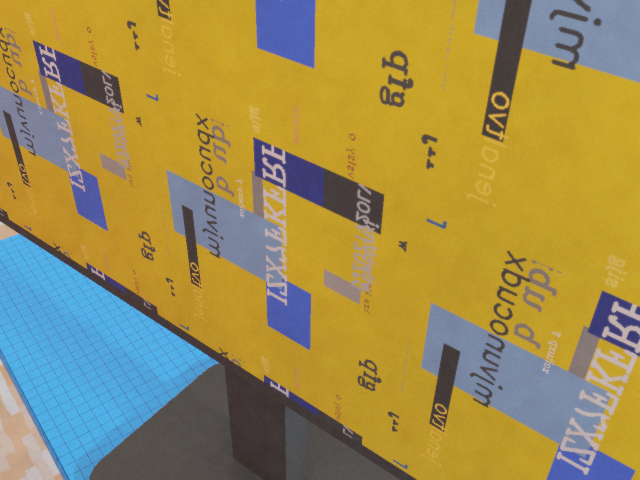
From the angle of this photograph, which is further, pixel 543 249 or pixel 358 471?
pixel 358 471

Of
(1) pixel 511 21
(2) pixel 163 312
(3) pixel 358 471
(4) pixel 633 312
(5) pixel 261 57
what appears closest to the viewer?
(1) pixel 511 21

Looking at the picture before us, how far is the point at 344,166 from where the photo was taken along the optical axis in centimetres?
33.1

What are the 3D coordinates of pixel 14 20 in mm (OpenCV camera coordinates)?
(-183, -132, 442)

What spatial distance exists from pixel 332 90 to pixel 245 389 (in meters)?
0.27

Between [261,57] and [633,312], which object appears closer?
[633,312]

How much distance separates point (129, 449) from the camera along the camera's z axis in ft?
1.95

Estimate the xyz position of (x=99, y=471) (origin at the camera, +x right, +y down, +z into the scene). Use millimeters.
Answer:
(-172, 181, 577)

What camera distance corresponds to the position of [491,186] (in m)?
0.29

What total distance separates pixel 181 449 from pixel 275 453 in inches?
3.83

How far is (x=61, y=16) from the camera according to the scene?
16.13 inches

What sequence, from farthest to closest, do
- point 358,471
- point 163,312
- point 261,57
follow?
point 358,471 > point 163,312 > point 261,57

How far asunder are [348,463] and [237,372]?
0.15 m

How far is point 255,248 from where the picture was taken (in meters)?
0.41

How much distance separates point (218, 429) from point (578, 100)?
1.474 ft

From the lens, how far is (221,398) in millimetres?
634

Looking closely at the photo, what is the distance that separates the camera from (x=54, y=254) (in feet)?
1.91

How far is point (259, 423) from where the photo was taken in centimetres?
53.0

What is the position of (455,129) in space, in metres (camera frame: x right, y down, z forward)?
(0.052, -0.042, 0.283)

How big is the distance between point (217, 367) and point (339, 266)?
12.82 inches

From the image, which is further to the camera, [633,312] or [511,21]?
[633,312]

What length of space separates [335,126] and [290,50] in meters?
0.04

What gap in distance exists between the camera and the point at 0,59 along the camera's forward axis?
477mm
